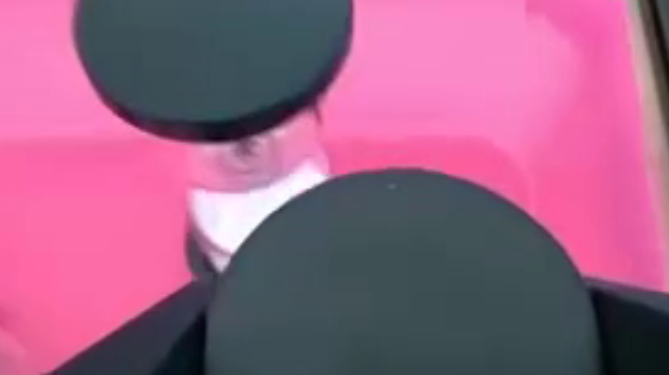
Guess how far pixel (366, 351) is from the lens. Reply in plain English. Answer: The depth is 89 mm.
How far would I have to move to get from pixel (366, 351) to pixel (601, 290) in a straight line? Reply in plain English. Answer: About 29 mm.
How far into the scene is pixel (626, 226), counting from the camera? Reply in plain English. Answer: Looks like 162 mm.
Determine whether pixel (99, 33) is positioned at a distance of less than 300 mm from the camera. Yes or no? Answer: yes
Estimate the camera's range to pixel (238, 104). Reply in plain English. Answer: About 122 mm.
